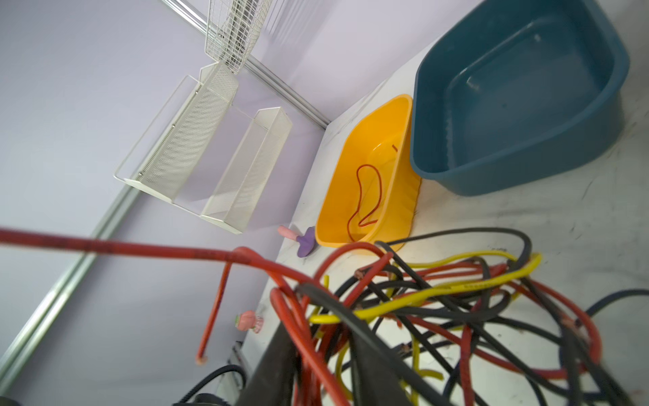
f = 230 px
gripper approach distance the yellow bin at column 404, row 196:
202 mm
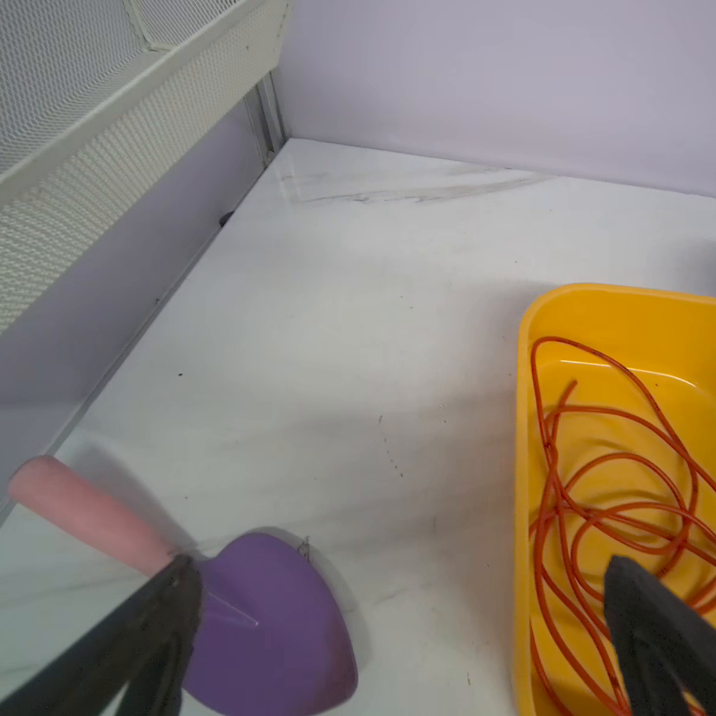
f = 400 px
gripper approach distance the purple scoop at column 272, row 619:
66 mm
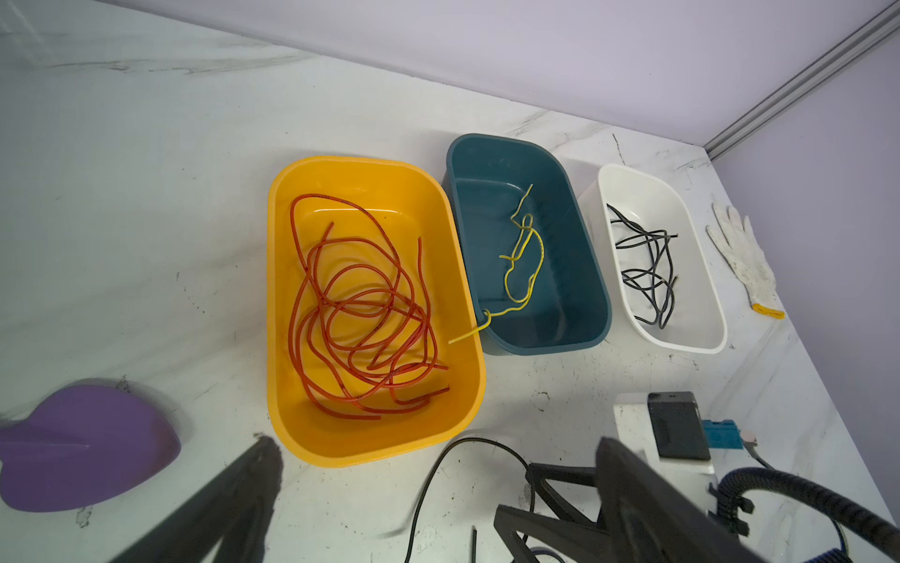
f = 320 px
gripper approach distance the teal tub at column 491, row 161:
378 mm
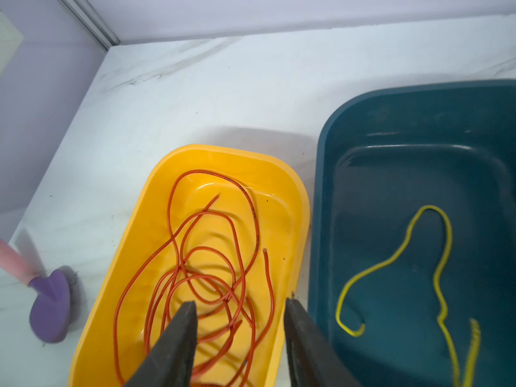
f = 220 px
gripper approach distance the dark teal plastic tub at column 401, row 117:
132 mm
